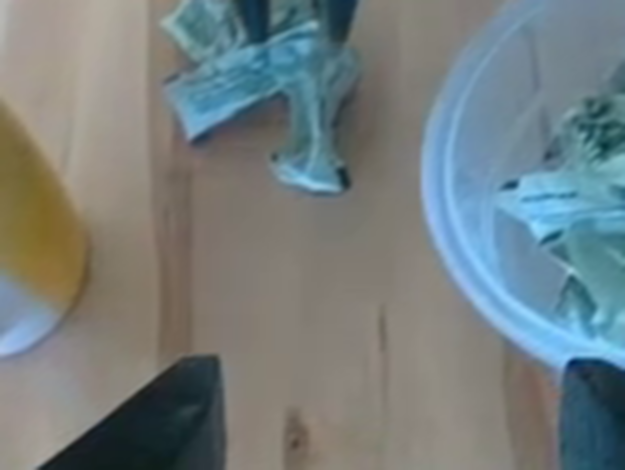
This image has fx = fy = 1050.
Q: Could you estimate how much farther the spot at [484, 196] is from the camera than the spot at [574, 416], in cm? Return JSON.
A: {"value_cm": 12.4}
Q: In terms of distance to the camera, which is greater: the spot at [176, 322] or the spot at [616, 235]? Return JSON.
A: {"value": "spot at [176, 322]"}
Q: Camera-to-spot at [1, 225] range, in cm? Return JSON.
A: {"value_cm": 30.8}
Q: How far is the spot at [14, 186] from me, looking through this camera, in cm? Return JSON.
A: {"value_cm": 31.4}
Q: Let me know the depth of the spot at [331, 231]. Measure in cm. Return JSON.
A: {"value_cm": 32.9}
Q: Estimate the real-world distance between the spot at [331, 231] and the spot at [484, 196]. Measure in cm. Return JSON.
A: {"value_cm": 10.6}
